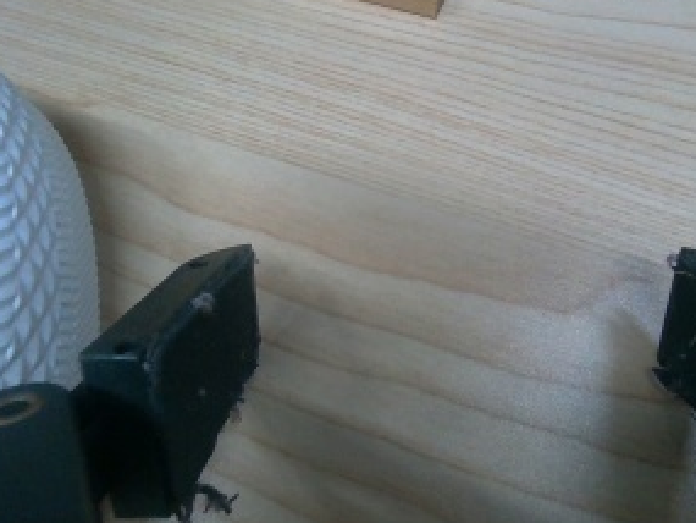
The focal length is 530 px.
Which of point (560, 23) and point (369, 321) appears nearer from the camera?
point (369, 321)

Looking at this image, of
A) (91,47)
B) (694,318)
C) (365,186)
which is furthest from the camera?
(91,47)

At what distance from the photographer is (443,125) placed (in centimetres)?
12.7

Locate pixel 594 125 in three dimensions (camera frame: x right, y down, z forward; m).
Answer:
(0.060, -0.033, 0.123)

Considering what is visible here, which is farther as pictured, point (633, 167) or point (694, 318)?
point (633, 167)

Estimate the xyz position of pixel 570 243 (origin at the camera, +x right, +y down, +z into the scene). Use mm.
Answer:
(48, -4, 109)

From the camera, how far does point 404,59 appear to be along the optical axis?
0.455 feet

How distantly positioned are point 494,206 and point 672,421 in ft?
0.181

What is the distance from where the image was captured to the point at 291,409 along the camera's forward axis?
0.101 metres

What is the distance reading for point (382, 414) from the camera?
0.098 m

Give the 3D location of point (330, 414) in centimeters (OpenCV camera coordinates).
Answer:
(-0.3, 2.8, 9.9)

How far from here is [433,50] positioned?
13.9 cm

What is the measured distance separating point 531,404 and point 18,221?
0.299 ft

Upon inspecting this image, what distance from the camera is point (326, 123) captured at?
0.131 meters

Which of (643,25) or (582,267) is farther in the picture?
(643,25)

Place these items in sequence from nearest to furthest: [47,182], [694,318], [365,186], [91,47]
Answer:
[694,318]
[47,182]
[365,186]
[91,47]

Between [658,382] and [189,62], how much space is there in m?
0.136

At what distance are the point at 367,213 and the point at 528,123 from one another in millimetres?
46

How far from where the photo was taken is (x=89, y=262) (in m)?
0.104

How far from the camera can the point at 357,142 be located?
0.418ft

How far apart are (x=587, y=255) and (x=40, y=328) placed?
100mm

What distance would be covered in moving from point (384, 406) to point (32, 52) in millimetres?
135

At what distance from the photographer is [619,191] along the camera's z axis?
114 mm
